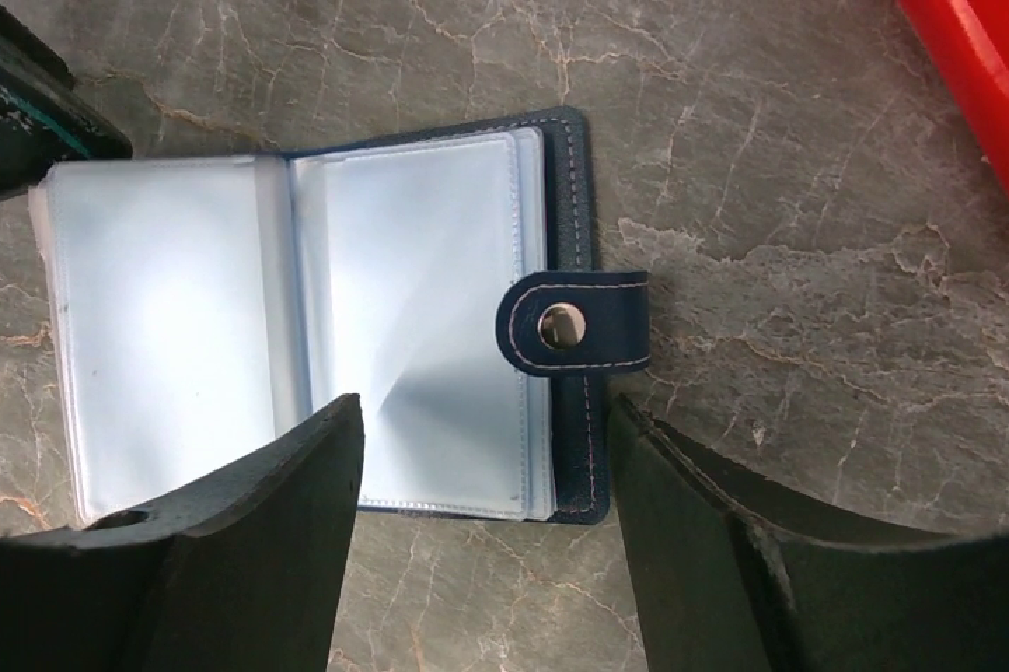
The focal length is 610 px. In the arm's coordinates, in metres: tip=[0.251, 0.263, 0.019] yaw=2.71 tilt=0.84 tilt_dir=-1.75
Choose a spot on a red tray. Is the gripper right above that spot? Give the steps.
Red tray: pixel (1008, 45)
Where the gripper would land: (488, 404)
Offset right in the image ≈ 0.093 m
Offset up in the image ≈ 0.067 m
Image right, in the arm's axes = (cos(yaw), sin(yaw)) = (cos(2.71), sin(2.71)) = (-0.908, 0.418)
Image up, in the arm's axes = (-sin(yaw), cos(yaw)) = (-0.418, -0.908)
Move = offset right * image right + offset up * image up = 0.093 * (-0.908, 0.418) + 0.067 * (-0.418, -0.908) = (-0.112, -0.022) m
New position = tip + move = (0.251, 0.263) + (-0.112, -0.022) = (0.139, 0.241) m
Distance to move = sqrt((-0.112)^2 + (-0.022)^2) = 0.114 m
Lined up (within 0.02 m)? 0.114 >= 0.02, so no
